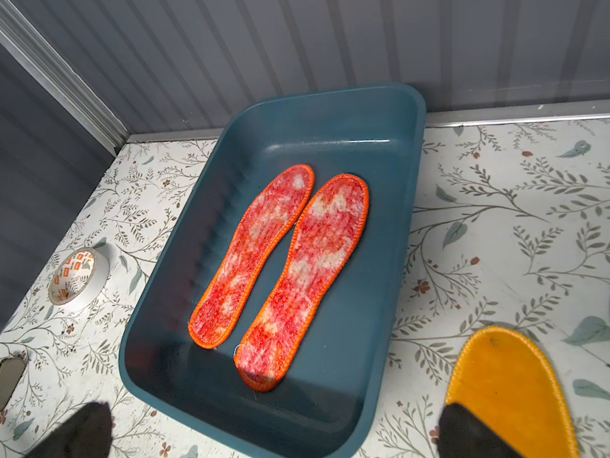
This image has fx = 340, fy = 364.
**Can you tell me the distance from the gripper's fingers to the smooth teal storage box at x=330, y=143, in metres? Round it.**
0.38 m

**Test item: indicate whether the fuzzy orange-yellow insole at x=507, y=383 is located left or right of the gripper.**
Right

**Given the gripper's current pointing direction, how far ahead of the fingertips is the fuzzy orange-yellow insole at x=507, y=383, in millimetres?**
115 mm

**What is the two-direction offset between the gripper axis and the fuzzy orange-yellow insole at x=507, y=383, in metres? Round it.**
0.17 m to the right and 0.12 m down

